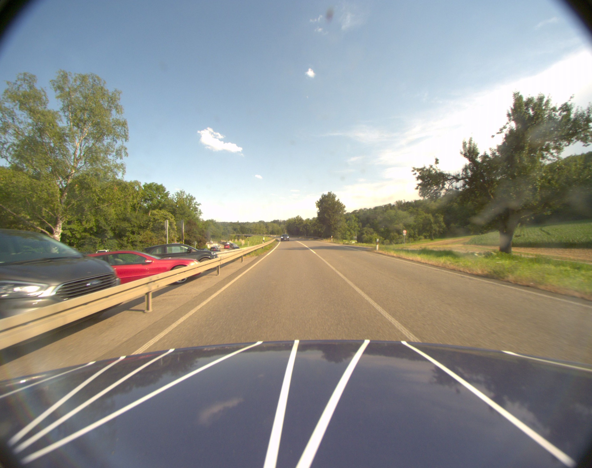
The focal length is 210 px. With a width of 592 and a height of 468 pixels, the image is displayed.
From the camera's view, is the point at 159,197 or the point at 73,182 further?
the point at 159,197

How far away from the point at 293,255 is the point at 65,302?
13547mm

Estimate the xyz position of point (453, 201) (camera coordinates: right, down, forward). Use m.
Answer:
(13.05, -2.88, 17.31)

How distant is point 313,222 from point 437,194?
58.4 meters

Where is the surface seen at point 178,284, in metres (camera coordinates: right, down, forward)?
(-3.05, 1.25, 5.37)

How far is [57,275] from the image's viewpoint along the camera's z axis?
10.9 ft

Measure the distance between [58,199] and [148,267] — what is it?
14857mm

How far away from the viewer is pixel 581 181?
41.3ft

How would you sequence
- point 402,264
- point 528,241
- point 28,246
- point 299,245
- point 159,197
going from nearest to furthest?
1. point 28,246
2. point 402,264
3. point 299,245
4. point 528,241
5. point 159,197

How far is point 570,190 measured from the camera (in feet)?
41.8

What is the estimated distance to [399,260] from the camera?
11816mm

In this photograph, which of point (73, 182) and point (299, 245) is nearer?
point (73, 182)

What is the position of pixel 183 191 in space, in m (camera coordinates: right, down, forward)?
(-40.29, -15.74, 73.80)

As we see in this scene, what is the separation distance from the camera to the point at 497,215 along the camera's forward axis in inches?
640

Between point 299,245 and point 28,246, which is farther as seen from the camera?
point 299,245

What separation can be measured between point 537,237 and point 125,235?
310 ft

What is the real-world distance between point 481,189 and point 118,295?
80.6ft

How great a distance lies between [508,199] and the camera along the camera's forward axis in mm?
14656

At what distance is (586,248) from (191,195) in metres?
98.3

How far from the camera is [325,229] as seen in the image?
48.9m

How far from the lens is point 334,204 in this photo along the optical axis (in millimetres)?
43678

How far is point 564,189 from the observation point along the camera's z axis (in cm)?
1262

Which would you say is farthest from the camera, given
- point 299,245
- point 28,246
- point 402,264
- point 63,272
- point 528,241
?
point 528,241
